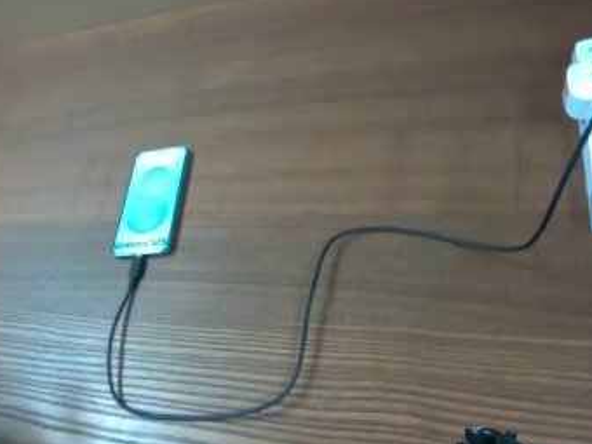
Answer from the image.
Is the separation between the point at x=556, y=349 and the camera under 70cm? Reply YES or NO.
YES
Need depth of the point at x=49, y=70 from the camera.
Somewhere near 83.3cm.
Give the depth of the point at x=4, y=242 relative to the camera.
The point at x=4, y=242 sits about 64.4cm away.
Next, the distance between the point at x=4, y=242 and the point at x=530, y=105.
Around 59.5cm.
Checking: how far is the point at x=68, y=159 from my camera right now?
Maybe 70.4cm.
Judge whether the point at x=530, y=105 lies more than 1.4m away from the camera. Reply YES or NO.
NO
